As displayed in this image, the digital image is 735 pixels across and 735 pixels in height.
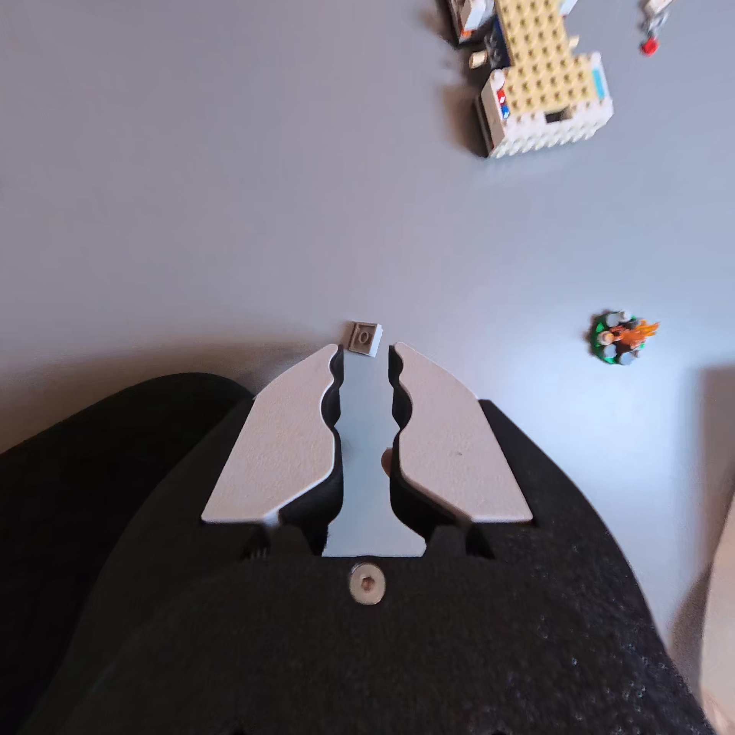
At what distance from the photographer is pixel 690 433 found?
7.56 inches

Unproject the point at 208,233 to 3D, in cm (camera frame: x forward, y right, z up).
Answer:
(16.0, -8.3, 6.9)

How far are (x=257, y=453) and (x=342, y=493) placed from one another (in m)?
0.024

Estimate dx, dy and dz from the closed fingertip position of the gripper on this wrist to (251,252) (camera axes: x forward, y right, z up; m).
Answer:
(0.018, -0.061, 0.052)

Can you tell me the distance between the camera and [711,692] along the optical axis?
0.176 meters

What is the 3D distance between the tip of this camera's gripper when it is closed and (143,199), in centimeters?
13.7

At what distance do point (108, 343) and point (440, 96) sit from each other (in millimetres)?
223

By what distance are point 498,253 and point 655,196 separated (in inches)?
4.31

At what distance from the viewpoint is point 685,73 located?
19.3cm

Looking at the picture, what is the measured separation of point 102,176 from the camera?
0.154 metres

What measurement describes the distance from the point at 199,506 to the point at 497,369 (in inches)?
6.32

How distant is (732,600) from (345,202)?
0.318 metres

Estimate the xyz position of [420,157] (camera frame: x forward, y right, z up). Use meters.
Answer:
(0.173, 0.030, 0.118)

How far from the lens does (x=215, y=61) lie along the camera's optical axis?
160mm

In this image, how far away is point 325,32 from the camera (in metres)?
0.167

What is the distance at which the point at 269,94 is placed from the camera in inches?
6.44

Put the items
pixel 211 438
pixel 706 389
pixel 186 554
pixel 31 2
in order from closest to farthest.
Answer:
pixel 186 554, pixel 211 438, pixel 31 2, pixel 706 389

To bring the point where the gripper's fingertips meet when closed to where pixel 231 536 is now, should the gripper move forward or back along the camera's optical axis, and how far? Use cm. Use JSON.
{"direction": "back", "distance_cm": 8.4}

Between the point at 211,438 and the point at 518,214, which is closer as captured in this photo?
the point at 211,438

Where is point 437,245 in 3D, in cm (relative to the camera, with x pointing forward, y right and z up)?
(17.4, 3.9, 6.9)

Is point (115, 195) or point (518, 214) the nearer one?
point (115, 195)

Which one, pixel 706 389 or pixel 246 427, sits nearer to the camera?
pixel 246 427

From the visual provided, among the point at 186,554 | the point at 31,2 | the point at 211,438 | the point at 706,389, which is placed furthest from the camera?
the point at 706,389

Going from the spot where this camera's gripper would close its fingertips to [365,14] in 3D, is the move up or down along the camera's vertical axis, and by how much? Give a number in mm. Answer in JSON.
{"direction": "up", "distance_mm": 186}

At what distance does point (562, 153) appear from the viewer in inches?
7.20

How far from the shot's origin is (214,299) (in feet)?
0.525

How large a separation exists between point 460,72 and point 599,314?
6.37 inches
